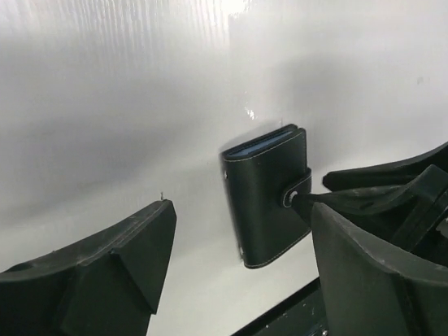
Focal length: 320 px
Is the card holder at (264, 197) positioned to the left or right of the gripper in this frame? The answer is right.
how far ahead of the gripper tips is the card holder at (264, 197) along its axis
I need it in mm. 57 mm forward.
